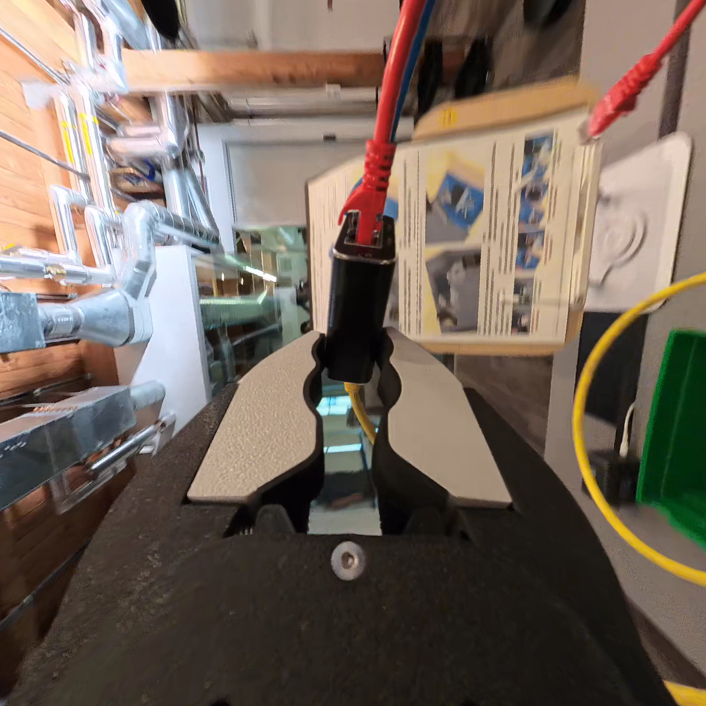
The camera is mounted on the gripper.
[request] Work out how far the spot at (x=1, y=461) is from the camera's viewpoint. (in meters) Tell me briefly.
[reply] Roughly 1.37 m.
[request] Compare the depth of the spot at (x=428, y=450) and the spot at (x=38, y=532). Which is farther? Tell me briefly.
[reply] The spot at (x=38, y=532).
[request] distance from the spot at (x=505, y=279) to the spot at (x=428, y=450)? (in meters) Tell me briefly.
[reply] Looks like 0.42 m.
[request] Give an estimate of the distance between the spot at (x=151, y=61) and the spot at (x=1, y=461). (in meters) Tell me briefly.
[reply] roughly 2.89 m
